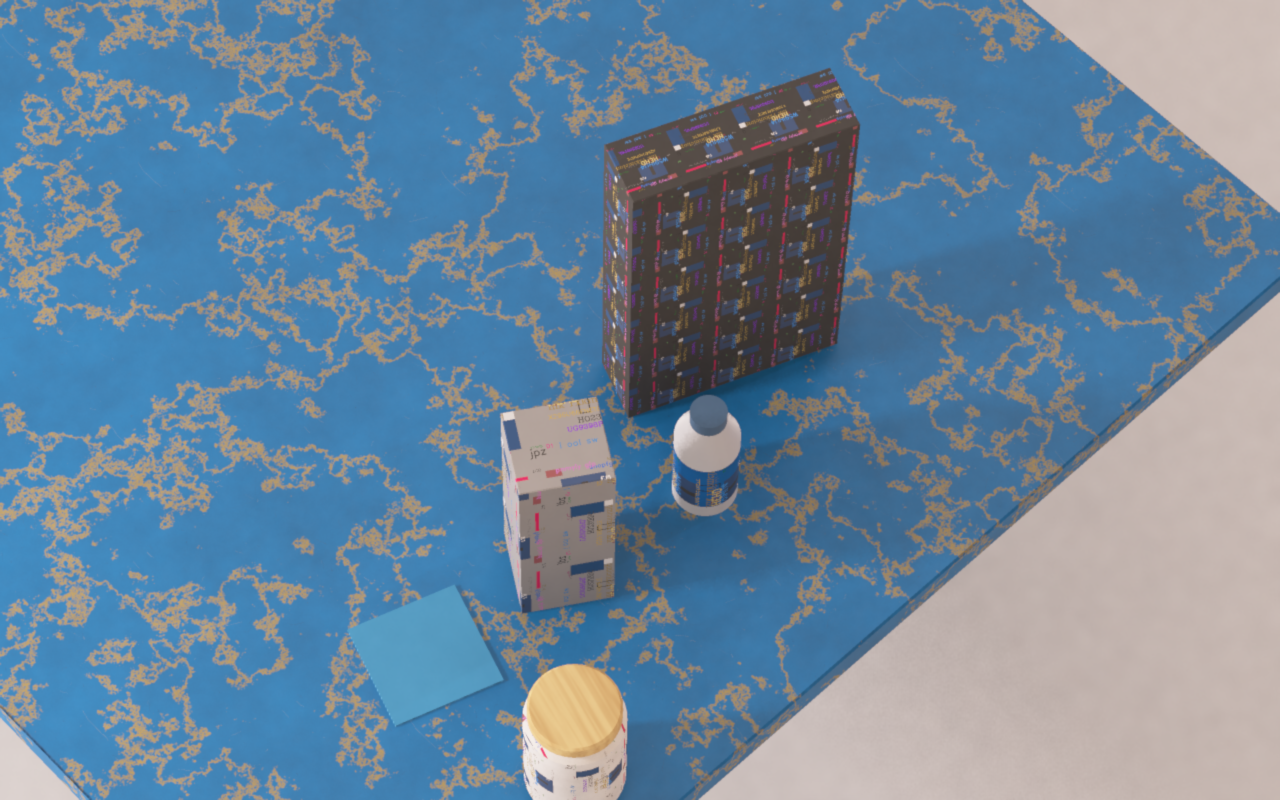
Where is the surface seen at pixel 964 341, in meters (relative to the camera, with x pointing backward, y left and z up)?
(-3.405, -0.269, 0.048)

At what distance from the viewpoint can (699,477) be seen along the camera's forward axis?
3.265 meters

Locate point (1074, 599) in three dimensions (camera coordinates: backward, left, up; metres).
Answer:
(-4.047, -0.428, -0.196)

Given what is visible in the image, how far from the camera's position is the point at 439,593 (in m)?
3.279

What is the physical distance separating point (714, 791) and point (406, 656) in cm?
75.4

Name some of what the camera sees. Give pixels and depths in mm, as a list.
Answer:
- bottle [706,457]: 3242 mm
- box [559,504]: 3129 mm

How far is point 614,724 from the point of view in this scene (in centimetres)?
308.9

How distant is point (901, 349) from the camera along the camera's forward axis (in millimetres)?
3400

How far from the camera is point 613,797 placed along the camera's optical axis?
3.176 meters

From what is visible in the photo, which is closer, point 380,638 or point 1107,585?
point 380,638

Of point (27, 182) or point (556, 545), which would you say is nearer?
point (556, 545)

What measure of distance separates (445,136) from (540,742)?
0.639 m

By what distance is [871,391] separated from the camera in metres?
3.380

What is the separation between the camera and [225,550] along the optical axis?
3298 mm

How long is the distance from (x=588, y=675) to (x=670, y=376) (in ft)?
1.067

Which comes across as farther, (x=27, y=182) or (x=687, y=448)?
(x=27, y=182)

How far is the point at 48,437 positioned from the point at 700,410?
54.4 centimetres

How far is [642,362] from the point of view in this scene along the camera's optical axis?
329.4 centimetres
